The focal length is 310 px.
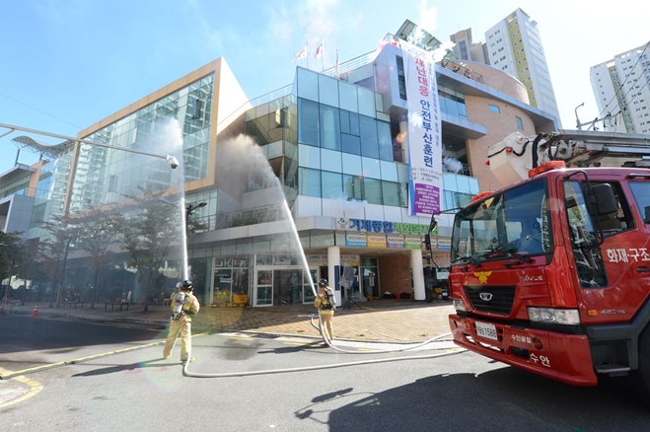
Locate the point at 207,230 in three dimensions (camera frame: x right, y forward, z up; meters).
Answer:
(-8.00, 20.91, -0.97)

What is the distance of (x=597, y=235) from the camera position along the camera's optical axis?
331cm

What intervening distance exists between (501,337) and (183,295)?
5950 millimetres

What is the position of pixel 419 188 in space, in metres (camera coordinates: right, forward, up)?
(6.31, 20.47, 1.81)

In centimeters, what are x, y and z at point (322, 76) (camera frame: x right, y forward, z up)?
(-19, 1949, 889)

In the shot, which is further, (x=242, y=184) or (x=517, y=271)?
(x=242, y=184)

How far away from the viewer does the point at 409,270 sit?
70.5ft

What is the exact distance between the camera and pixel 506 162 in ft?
17.8

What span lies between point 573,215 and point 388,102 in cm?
1954

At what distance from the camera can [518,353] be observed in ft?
11.4

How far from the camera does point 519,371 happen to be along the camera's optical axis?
4952mm

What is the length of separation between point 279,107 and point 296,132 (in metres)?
4.71

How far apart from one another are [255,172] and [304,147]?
697cm

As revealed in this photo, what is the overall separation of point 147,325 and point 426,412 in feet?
42.2

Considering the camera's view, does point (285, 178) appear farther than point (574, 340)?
Yes

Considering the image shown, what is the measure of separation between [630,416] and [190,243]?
21.8m

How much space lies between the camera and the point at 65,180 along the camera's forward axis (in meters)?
35.0

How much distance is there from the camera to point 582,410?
3430 millimetres

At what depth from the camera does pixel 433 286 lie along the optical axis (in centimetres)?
2083

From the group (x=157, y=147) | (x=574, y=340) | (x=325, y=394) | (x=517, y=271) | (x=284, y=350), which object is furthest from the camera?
(x=157, y=147)

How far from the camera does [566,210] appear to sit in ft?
11.3

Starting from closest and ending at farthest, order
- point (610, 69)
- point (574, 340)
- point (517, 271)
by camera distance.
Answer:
point (574, 340) < point (517, 271) < point (610, 69)

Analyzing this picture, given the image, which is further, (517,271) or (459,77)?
(459,77)
